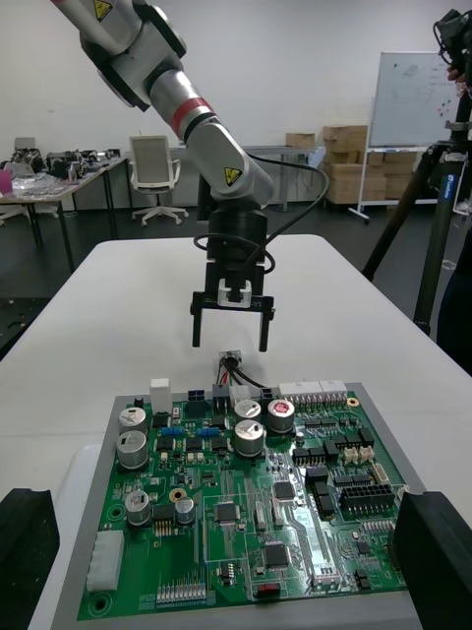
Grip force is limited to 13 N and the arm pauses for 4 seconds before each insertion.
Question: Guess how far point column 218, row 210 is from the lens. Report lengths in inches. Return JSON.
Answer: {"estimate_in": 21.3}

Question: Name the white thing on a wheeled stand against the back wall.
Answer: A whiteboard

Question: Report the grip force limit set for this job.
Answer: The grip force limit is 13 N.

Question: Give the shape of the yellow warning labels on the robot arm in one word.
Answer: Triangular

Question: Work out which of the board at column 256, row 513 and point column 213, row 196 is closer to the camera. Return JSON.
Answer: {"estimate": "board at column 256, row 513"}

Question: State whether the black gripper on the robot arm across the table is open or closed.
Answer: The gripper is open.

